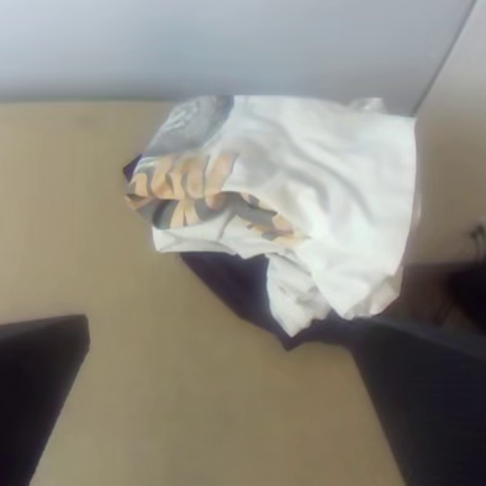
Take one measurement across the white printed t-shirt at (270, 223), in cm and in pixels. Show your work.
Actual span ≈ 20.6 cm
Edges: (268, 306), (275, 97)
Span in the image = √((275 - 268)² + (306 - 97)²) = 209 px
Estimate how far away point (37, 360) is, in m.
0.079
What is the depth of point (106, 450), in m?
0.310
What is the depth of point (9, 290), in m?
0.373
